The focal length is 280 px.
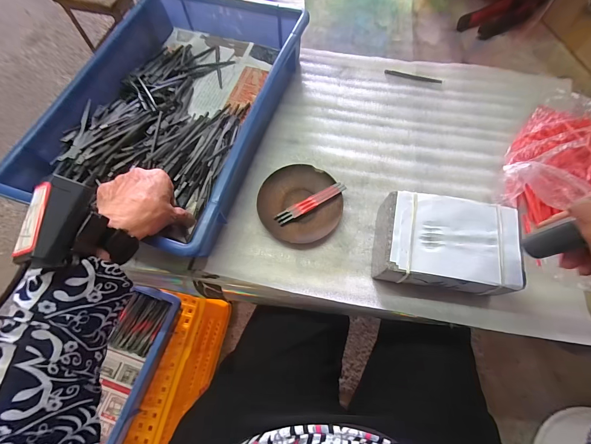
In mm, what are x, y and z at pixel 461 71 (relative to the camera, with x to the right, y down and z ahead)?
(282, -257, 478)

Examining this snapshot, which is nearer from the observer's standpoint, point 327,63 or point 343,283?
point 343,283

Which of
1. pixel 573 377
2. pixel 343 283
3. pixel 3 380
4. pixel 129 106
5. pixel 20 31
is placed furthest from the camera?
pixel 20 31

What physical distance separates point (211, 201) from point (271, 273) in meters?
0.12

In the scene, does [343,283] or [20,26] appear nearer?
[343,283]

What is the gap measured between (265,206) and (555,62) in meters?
0.59

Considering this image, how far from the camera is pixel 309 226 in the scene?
379 mm

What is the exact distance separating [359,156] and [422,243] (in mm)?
171

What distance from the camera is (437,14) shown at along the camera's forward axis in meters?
0.55

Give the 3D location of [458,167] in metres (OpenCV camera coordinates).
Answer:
(0.243, -0.082, 0.419)

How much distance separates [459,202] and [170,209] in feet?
1.10

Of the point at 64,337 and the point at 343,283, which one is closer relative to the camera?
the point at 64,337

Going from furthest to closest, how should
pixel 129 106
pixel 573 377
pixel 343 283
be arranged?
pixel 573 377 → pixel 129 106 → pixel 343 283

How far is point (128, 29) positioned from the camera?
0.45 meters

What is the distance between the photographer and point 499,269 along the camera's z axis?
304 mm

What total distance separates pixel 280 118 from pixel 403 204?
0.24 m

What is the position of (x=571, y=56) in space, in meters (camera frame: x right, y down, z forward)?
(0.496, -0.296, 0.503)

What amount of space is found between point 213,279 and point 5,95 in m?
1.56

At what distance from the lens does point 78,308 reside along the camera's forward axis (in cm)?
23.0

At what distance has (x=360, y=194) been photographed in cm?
40.6

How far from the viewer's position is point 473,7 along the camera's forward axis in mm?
556

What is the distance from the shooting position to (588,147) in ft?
1.19

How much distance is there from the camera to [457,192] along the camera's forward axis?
0.40 meters
